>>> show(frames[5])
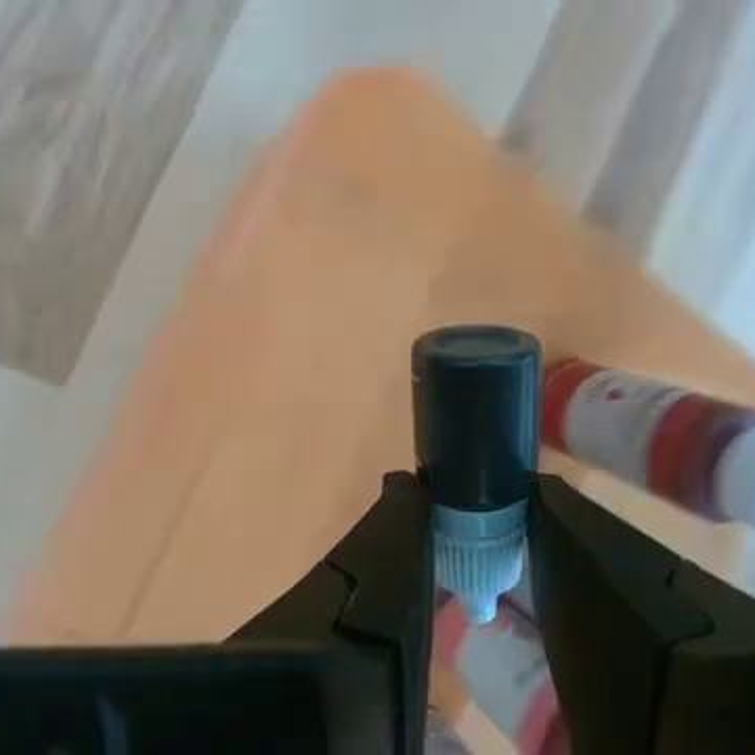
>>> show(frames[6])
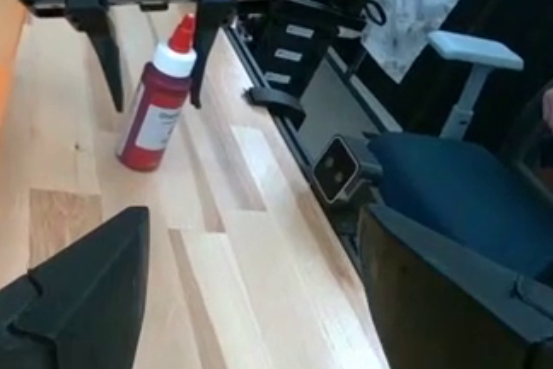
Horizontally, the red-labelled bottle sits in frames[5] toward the right.
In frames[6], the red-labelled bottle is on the left.
